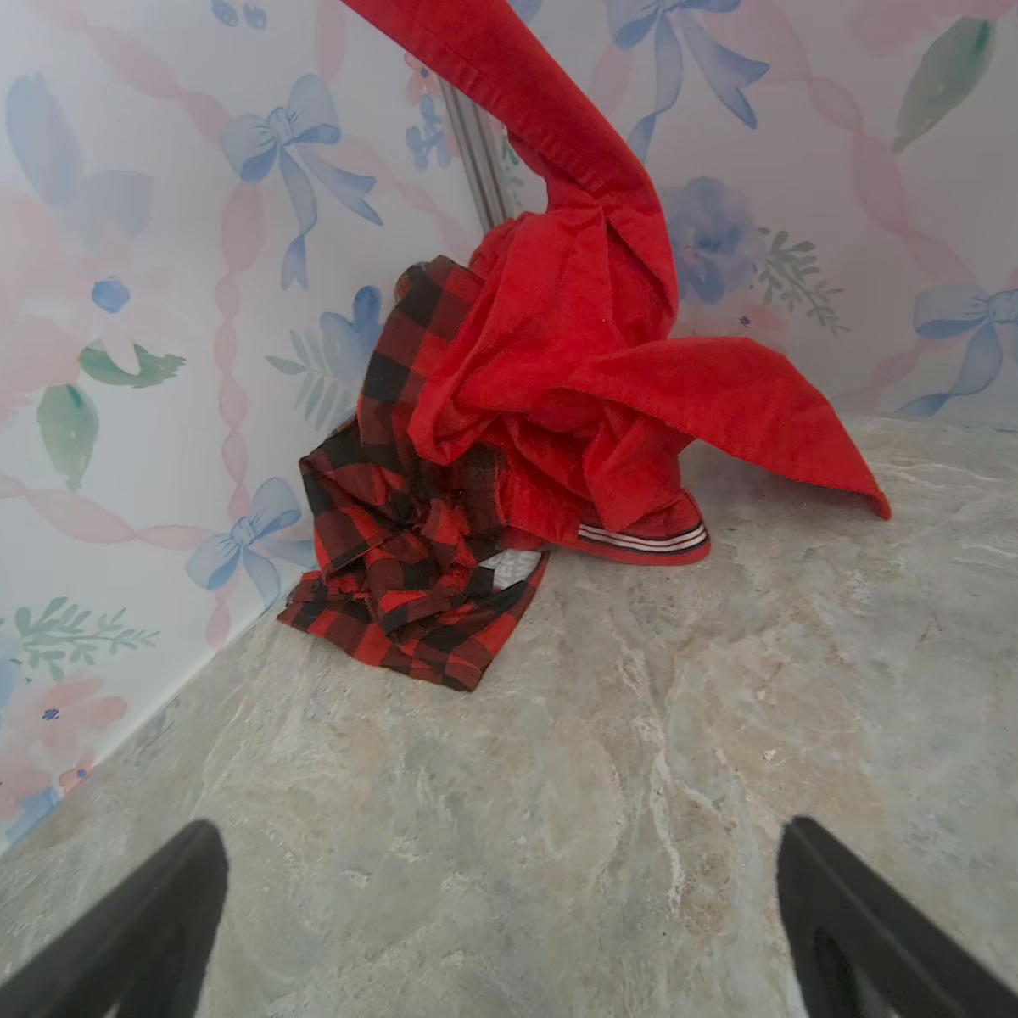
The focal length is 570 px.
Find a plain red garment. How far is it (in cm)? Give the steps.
Pixel: (562, 379)
Opposite edges: (412, 417), (665, 221)
Apparent span = √((665 − 412)² + (417 − 221)²) = 320 px
Actual span ≈ 24.3 cm
Distance = focal length × actual span ÷ apparent span = 570 × 24.3 ÷ 320 = 43.3 cm
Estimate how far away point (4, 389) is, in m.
0.49
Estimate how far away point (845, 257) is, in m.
0.57
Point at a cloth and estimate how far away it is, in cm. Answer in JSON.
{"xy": [404, 599], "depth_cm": 50.8}
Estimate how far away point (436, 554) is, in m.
0.56
